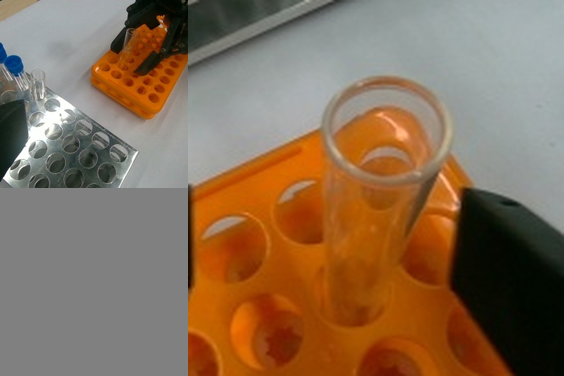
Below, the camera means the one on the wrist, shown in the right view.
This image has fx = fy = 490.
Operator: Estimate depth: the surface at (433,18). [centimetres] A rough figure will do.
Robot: The depth of the surface at (433,18) is 21cm.
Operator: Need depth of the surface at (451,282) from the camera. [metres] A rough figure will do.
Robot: The z-distance from the camera to the surface at (451,282) is 0.12m.
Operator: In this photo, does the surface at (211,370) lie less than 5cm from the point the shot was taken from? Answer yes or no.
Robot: no
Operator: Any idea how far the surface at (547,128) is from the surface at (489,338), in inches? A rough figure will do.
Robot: The direct distance between the surface at (547,128) and the surface at (489,338) works out to 5in.
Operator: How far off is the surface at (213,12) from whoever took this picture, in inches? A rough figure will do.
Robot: The surface at (213,12) lies at roughly 7in from the camera.
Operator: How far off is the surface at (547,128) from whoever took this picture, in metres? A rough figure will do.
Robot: The surface at (547,128) sits 0.20m from the camera.
